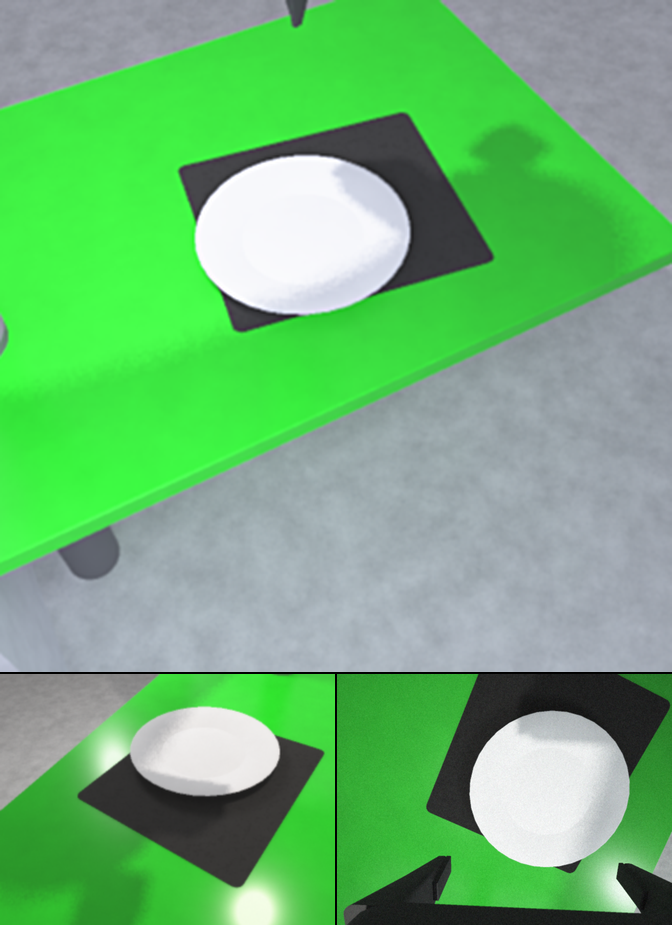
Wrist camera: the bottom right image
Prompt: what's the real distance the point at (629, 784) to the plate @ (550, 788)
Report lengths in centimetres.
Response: They're about 12.8 cm apart.

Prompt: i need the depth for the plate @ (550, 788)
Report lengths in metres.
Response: I'd say 0.413 m.

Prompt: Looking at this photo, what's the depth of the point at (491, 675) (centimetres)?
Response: Approximately 37.9 cm.

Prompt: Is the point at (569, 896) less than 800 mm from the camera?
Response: Yes

